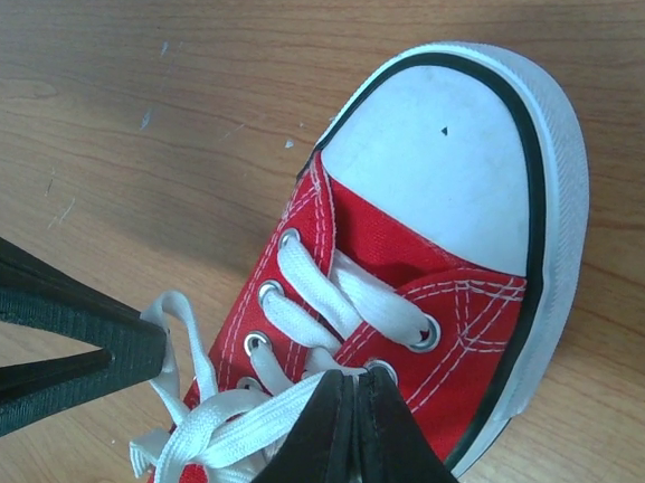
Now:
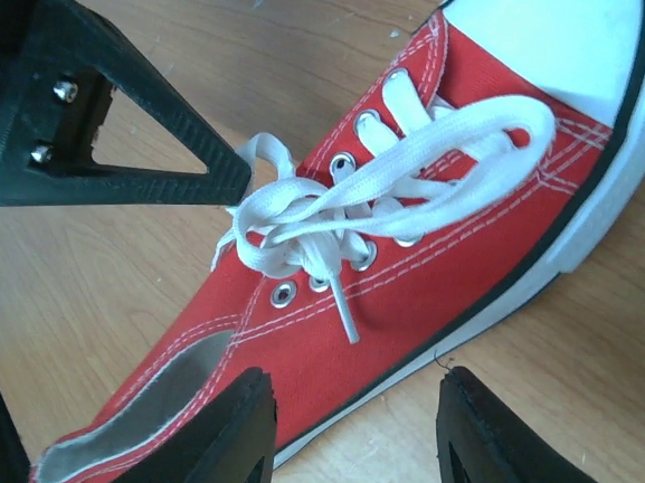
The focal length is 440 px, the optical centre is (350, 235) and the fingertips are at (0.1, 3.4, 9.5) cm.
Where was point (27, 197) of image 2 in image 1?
out of view
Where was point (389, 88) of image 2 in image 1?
[284, 256]
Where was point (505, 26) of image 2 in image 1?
[387, 178]
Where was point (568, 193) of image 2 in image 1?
[498, 352]
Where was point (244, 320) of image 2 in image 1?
out of view
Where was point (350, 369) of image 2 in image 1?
out of view
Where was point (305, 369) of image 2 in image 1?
out of view
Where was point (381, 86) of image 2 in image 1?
[276, 250]
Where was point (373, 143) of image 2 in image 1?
[282, 322]
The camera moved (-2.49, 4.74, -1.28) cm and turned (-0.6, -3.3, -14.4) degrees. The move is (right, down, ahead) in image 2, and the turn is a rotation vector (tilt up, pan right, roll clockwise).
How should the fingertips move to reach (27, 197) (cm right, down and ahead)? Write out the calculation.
Match in image 1: out of view, so can't triangulate
Depth by eye ≈ 13.4 cm
Right of the camera ≈ -10.0 cm
Down from the camera ≈ -1.2 cm
From the fingertips = (right, down, depth) - fingertips = (-10.0, -1.2, 13.4) - (0.1, 3.4, 9.5) = (-10.1, -4.6, 3.9) cm
Between the fingers? no
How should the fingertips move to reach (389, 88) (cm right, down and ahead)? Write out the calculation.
Match in image 1: (284, 256)
Lens distortion: small
With the camera's turn undone = (284, 256) rotated by (0.6, 3.3, 14.4) degrees = (307, 238)
Shift in y = 238 - 88 = 150 px
Pixels from centre = 238 - 235 = 3 px
Depth = (focal length * move down - pixels from centre * move ahead) / shift = (440 * 4.74 - 3 * (-1.28)) / 150 = (2085.6 - (-3.84)) / 150 = 2089.44 / 150 = 13.9 cm
Right of the camera = (x - centre x) * depth / focal length = (389 - 350) * 13.9 / 440 = 1.2 cm
Down from the camera = (y - centre y) * depth / focal length = (88 - 235) * 13.9 / 440 = -4.6 cm
From the fingertips = (right, down, depth) - fingertips = (1.2, -4.6, 13.9) - (0.1, 3.4, 9.5) = (1.1, -8.0, 4.4) cm
Between the fingers? no
